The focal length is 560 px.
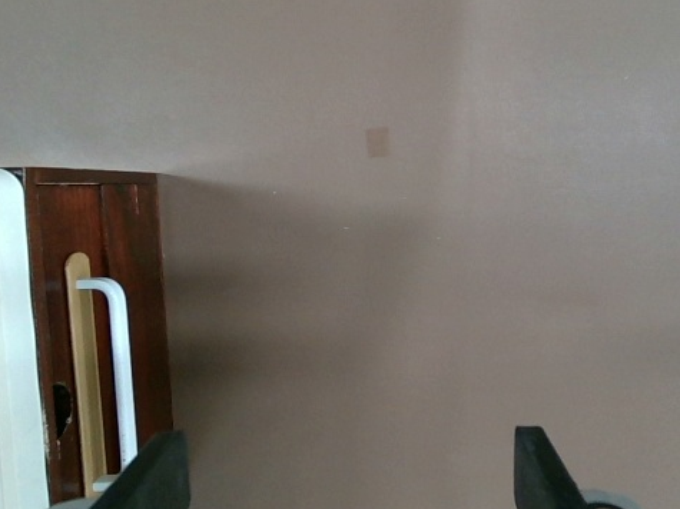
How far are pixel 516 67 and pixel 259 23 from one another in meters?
0.261

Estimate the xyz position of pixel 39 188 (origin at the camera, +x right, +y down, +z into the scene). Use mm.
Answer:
(-208, -47, 403)

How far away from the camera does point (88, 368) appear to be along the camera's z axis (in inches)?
17.68

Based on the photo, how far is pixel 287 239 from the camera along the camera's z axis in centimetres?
58.5

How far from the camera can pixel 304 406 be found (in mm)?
610

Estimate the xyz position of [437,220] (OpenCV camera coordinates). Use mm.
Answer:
(101, -35, 568)

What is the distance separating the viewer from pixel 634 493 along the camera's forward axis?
0.592 metres

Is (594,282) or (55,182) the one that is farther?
(594,282)

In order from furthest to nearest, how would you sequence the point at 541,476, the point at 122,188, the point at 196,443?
the point at 196,443 > the point at 122,188 > the point at 541,476

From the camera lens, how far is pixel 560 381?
1.907ft

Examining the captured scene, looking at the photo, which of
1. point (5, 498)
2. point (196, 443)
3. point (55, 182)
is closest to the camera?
point (5, 498)

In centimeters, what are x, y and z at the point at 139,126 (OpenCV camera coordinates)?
(-20.4, -13.2, 58.2)

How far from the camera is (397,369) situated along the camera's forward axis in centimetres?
59.5

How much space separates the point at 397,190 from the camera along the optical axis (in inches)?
22.35

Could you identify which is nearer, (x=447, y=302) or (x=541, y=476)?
(x=541, y=476)

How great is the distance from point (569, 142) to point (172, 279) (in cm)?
43.6

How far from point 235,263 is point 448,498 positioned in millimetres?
346

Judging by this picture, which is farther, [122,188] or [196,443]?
[196,443]

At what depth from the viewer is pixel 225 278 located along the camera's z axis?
0.597 metres

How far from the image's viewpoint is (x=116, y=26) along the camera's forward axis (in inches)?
22.40

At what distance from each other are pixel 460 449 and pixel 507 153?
0.322 m

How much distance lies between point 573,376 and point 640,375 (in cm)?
7.3

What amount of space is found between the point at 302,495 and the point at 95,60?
20.04 inches
